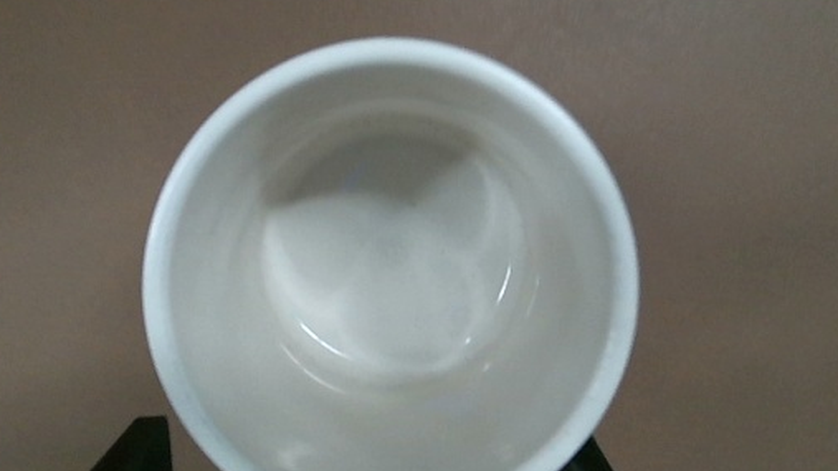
Q1. how much further forward from the fingertips to the white mug
Give it in inches.
A1. 1.1 inches

Q2. Along the gripper frame's vertical axis, how far is the white mug from where the gripper points (inches)?
A2. up: 1.1 inches

